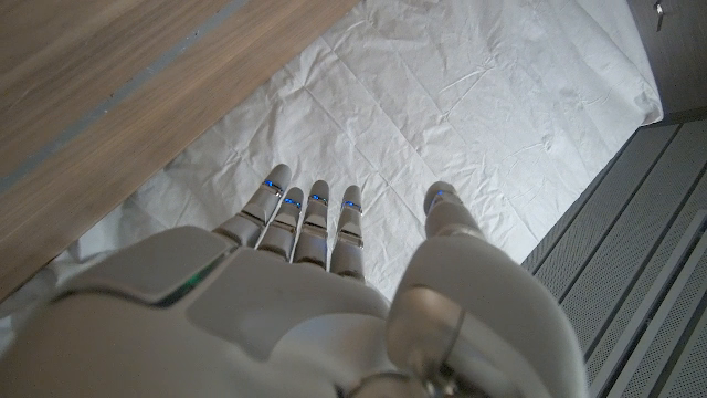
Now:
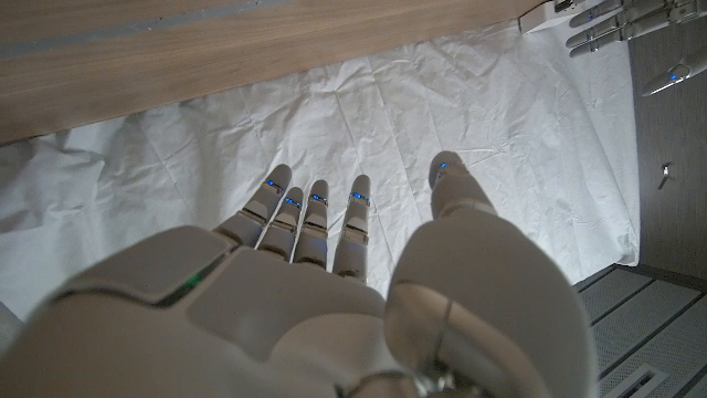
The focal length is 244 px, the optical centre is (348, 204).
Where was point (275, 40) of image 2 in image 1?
[228, 63]
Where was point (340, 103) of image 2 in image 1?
[313, 95]
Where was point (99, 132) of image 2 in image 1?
[105, 229]
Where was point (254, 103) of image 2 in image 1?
[233, 135]
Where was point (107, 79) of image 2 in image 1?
[89, 177]
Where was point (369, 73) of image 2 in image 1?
[329, 52]
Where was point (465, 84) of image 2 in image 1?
[428, 17]
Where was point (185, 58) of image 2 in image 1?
[151, 123]
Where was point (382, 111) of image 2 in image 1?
[356, 83]
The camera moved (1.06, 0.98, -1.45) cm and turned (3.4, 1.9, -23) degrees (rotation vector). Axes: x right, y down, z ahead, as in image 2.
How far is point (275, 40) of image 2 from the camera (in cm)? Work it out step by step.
Match in image 1: (228, 63)
Lens distortion: small, but non-square pixels can throw off triangulation
Estimated depth: about 39.2 cm
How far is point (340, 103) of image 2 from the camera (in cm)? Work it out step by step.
Match in image 1: (313, 95)
Lens distortion: small, but non-square pixels can throw off triangulation
Estimated depth: about 58.4 cm
